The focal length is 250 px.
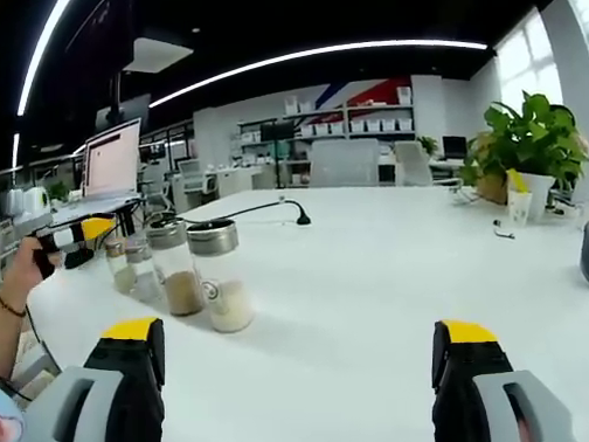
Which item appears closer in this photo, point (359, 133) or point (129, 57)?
point (129, 57)

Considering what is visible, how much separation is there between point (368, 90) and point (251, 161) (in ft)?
10.251

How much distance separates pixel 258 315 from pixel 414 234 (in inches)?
14.98

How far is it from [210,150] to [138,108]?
428.3 cm

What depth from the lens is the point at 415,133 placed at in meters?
4.368

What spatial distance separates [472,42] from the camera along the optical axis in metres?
2.203

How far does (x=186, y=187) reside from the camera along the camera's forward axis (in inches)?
151.05

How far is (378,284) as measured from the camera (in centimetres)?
33.3

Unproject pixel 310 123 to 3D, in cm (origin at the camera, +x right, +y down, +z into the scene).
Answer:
(34.6, -217.2, 518.6)

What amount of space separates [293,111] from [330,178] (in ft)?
13.837

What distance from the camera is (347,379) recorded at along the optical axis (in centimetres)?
18.4

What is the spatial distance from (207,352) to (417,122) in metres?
5.285

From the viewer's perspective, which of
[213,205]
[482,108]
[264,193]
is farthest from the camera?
[482,108]

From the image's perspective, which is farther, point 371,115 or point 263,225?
point 371,115

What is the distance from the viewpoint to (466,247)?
0.398 metres

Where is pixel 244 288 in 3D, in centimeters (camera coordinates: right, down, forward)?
(-5.7, 7.7, 27.2)

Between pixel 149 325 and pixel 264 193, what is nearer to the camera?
pixel 149 325

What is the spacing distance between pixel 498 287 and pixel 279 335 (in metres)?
0.311

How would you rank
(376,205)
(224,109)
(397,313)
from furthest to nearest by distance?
1. (224,109)
2. (376,205)
3. (397,313)

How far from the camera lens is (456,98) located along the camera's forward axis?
151.87 inches

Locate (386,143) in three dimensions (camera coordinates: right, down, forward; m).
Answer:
(1.890, -1.594, 4.657)

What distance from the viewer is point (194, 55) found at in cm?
301.9

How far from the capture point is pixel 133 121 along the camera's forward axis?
0.624m
